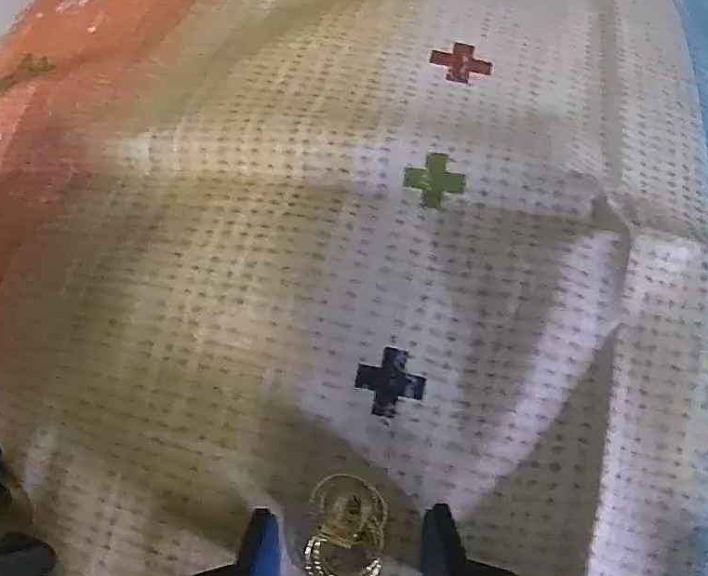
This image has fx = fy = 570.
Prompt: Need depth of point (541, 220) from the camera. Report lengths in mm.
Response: roughly 146mm

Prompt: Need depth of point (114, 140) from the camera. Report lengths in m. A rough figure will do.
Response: roughly 0.18m

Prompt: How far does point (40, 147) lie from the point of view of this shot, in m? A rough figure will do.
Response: roughly 0.19m

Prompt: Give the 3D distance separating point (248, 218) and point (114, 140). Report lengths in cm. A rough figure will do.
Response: roughly 7cm

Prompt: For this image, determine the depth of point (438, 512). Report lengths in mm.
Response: roughly 106mm

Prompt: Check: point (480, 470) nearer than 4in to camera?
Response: no

